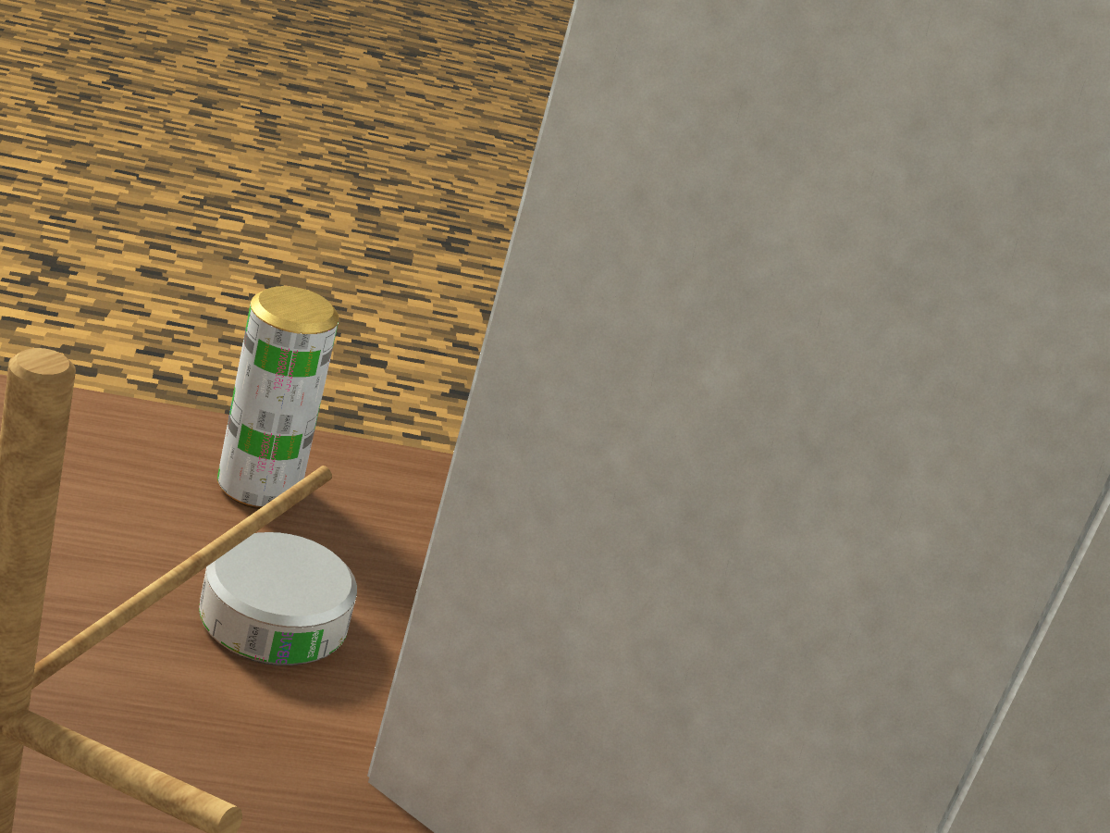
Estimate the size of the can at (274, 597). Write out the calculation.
Actual size ≈ 8.3 cm
Edge pixels: (204, 581), (350, 616)
Apparent size = sqrt((350 - 204)^2 + (616 - 581)^2) = 150 px
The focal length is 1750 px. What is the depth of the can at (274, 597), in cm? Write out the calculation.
Depth = focal length * actual size / apparent size = 1750 * 8.3 / 150 = 96.8 cm
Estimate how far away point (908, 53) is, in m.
0.627
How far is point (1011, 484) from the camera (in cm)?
64.9
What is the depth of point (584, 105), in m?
0.714
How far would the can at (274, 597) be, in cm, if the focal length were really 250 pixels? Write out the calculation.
Depth = focal length * actual size / apparent size = 250 * 8.3 / 150 = 13.8 cm
